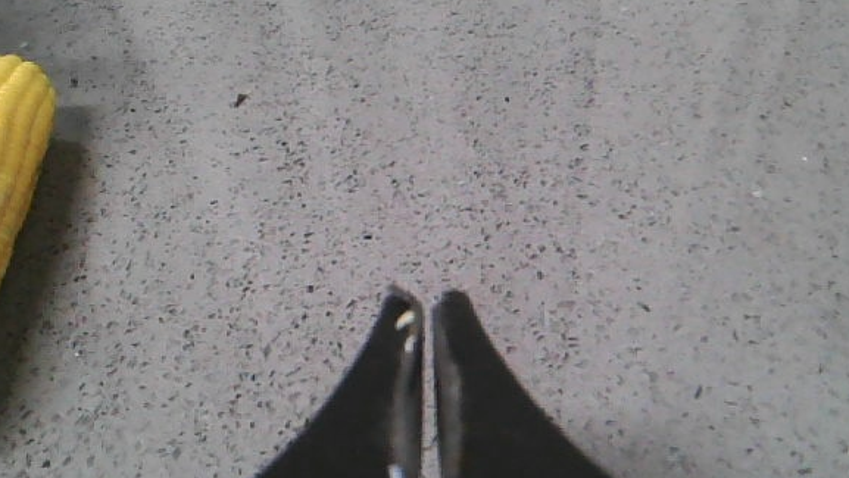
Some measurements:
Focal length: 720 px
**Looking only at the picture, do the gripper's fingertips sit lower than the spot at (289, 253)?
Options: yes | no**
yes

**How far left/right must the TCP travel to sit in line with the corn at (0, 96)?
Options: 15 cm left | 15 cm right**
15 cm left

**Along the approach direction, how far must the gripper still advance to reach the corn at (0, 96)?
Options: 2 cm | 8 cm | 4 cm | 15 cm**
15 cm

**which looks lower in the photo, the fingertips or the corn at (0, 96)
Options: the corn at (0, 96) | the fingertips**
the fingertips

